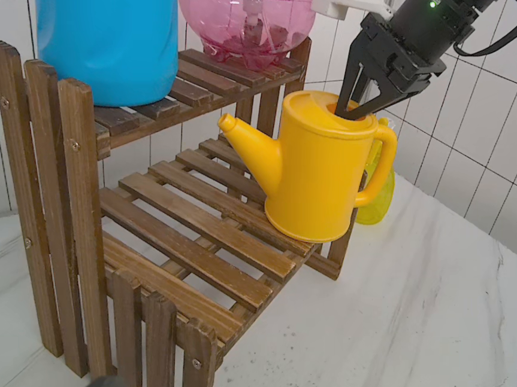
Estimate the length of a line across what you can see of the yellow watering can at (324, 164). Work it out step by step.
True size ≈ 12.1 cm
Edges: (287, 95), (352, 215)
Size in the image = √((352 - 287)² + (215 - 95)²) = 136 px
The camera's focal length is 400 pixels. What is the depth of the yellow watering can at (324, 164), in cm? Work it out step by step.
Distance = focal length × true size / size in the image = 400 × 12.1 / 136 = 35.6 cm
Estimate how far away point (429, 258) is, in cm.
65.5
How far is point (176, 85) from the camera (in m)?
0.331
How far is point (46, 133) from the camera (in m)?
0.264
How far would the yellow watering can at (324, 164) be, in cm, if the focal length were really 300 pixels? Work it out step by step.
Distance = focal length × true size / size in the image = 300 × 12.1 / 136 = 26.7 cm
